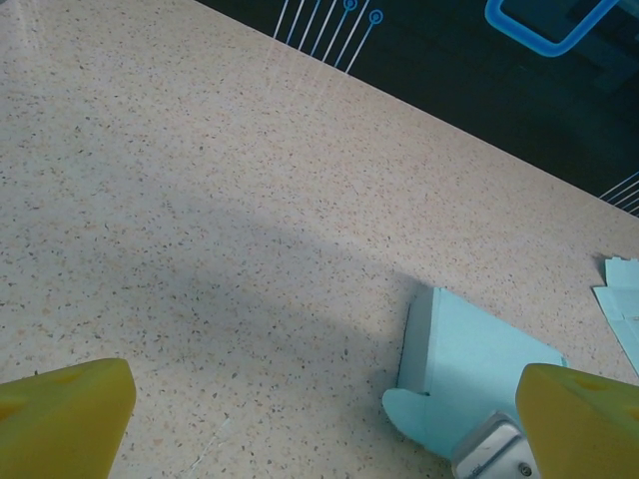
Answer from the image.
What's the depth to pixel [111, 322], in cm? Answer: Roughly 26.5 cm.
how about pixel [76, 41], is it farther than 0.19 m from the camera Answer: Yes.
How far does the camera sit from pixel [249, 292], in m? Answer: 0.318 m from the camera.
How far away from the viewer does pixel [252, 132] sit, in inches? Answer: Estimated at 16.4 in.
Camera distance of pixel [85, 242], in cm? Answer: Its depth is about 28.6 cm.
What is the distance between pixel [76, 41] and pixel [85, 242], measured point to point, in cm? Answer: My estimate is 23.5 cm.
